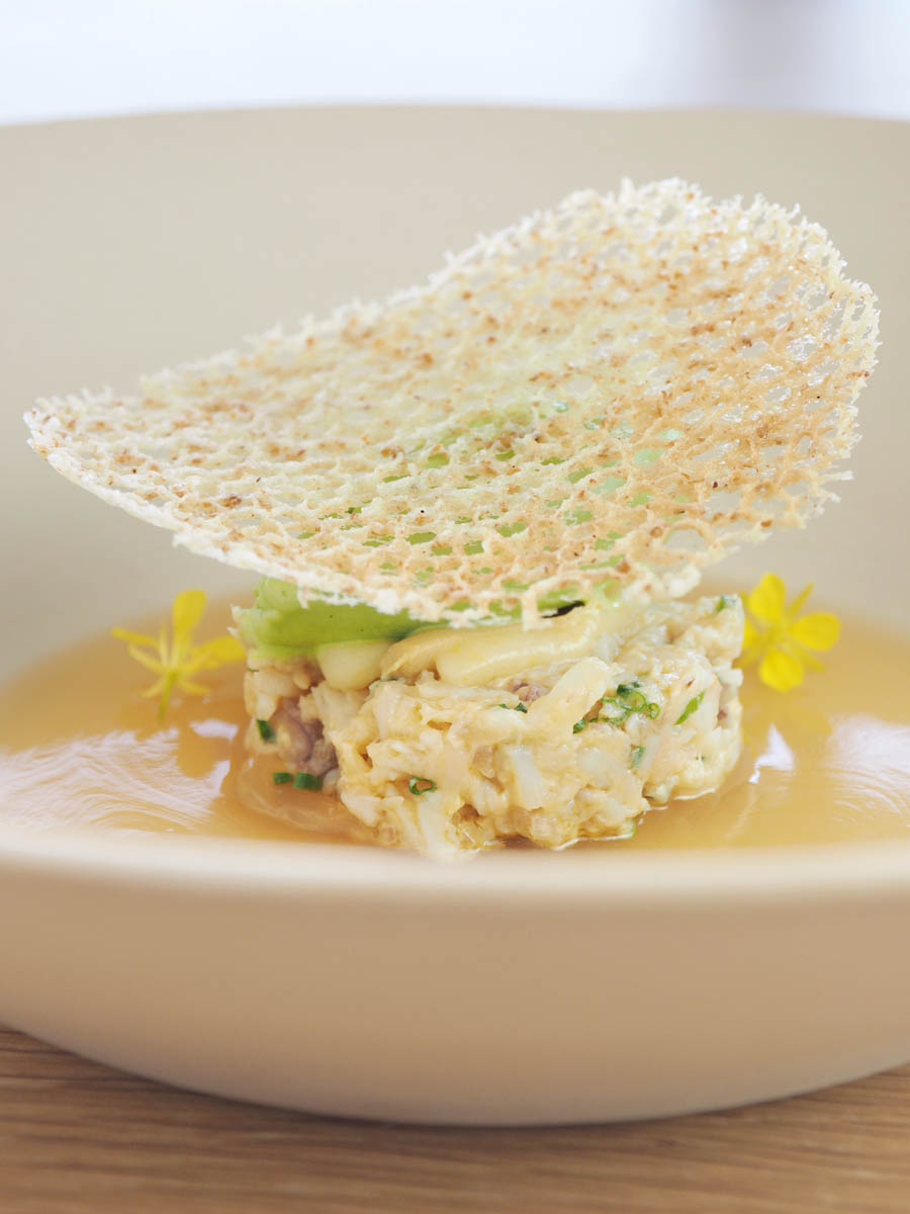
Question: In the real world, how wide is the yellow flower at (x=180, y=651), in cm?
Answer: Close to 1.7 cm.

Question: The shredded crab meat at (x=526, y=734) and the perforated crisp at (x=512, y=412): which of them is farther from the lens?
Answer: My answer is the perforated crisp.

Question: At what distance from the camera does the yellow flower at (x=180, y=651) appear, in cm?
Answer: Roughly 34.0 cm from the viewpoint.

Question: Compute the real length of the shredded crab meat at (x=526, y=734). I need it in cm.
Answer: About 6.2 cm, I think.

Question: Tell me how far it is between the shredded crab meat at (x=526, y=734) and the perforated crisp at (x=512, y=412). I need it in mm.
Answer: 74 mm

